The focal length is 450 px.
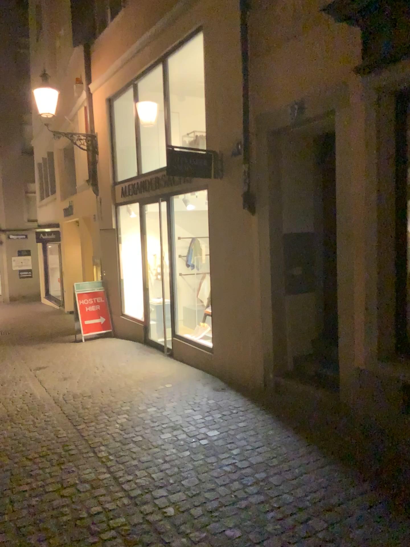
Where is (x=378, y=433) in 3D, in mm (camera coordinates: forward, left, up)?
(3588, -1375, -1314)

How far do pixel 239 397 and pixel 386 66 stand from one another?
339 centimetres

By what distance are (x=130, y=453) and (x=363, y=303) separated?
7.36 ft

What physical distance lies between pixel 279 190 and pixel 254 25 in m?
1.68

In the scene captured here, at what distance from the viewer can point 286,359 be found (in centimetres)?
489

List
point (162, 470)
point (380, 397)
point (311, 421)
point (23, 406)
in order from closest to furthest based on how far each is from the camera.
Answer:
point (162, 470), point (380, 397), point (311, 421), point (23, 406)

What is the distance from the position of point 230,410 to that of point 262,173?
95.8 inches

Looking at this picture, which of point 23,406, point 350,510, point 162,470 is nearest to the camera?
point 350,510

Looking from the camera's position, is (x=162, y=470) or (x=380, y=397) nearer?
(x=162, y=470)

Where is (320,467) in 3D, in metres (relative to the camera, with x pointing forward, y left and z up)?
(3.19, -0.82, -1.41)

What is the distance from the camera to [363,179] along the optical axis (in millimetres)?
3600

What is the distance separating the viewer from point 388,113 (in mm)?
3389

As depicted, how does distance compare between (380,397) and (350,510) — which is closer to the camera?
(350,510)

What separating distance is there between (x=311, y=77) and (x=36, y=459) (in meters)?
3.96

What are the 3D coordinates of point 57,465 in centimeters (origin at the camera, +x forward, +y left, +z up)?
(350, 113, -153)

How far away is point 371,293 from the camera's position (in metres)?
3.63

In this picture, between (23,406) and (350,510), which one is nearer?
(350,510)

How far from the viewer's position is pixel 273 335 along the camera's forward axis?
15.8 feet

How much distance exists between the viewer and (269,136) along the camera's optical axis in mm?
4648

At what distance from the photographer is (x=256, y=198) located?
4.81 meters

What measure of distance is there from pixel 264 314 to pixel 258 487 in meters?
2.13

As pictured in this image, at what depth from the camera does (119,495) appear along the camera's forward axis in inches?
119

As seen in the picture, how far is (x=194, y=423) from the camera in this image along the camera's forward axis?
13.9 feet
